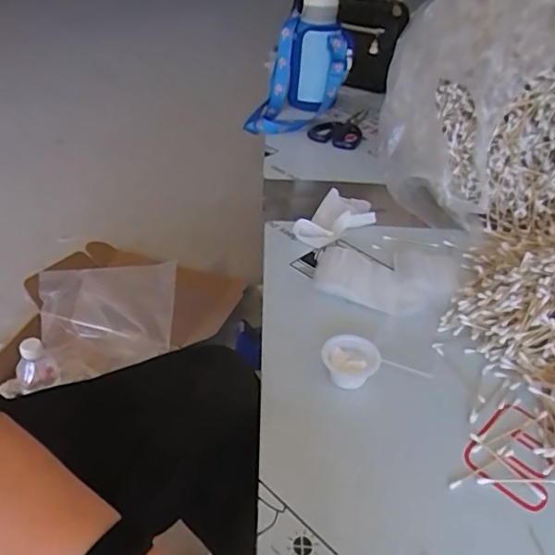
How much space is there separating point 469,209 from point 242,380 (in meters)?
0.375

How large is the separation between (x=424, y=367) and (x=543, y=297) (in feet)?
0.466

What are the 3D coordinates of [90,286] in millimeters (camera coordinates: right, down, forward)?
(-376, 18, 1066)

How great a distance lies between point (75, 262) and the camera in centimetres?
125.9

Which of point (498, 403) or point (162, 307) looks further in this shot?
point (162, 307)

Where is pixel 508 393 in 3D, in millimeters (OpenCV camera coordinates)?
(218, 110, 502)

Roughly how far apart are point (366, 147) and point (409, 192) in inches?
7.31

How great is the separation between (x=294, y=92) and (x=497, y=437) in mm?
771

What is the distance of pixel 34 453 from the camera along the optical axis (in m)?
0.277

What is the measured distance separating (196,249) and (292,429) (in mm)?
954

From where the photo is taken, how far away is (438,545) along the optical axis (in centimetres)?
39.2

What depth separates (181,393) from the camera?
0.468 m

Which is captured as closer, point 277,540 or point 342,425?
point 277,540

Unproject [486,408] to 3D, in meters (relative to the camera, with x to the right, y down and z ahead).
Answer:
(0.193, 0.121, 0.491)

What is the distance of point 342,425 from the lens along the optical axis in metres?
0.475

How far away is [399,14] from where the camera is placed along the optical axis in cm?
104.7

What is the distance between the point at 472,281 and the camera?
622 mm

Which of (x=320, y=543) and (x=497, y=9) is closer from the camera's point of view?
(x=320, y=543)

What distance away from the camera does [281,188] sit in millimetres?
831

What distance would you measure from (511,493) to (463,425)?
0.213ft

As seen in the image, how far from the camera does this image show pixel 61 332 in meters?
1.074

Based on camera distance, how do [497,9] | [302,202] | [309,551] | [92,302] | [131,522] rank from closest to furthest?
1. [309,551]
2. [131,522]
3. [497,9]
4. [302,202]
5. [92,302]

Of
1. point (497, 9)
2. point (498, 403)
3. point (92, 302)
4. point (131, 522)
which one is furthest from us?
point (92, 302)
